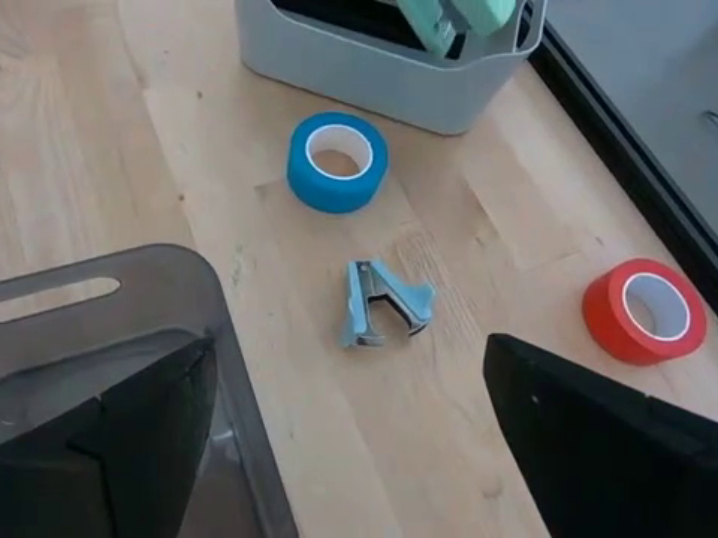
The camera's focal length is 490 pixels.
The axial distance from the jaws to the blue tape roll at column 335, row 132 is 0.23 m.
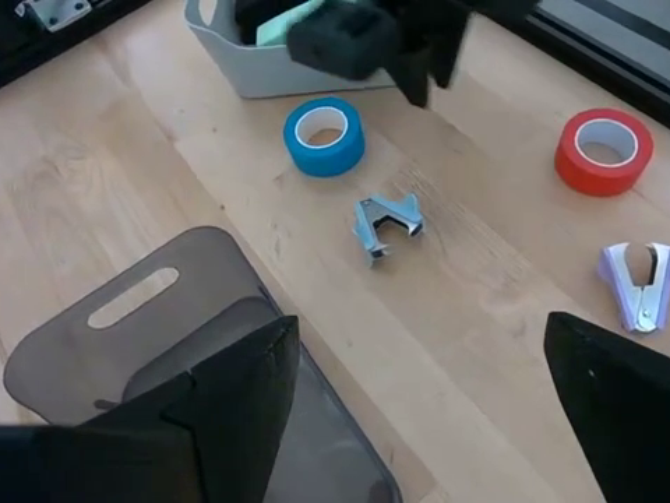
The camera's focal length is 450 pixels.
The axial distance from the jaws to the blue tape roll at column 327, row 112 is 0.29 m.
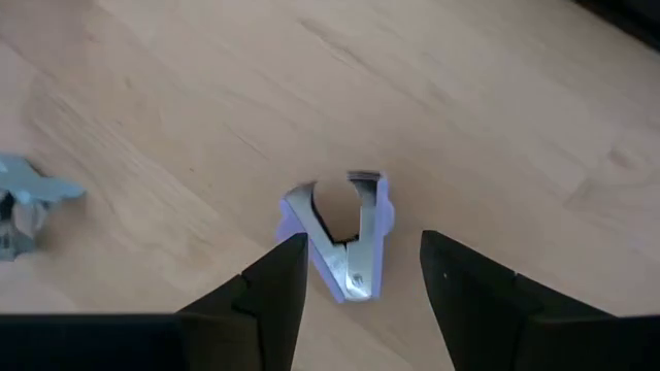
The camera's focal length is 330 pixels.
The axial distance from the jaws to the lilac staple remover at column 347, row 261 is 0.02 m.
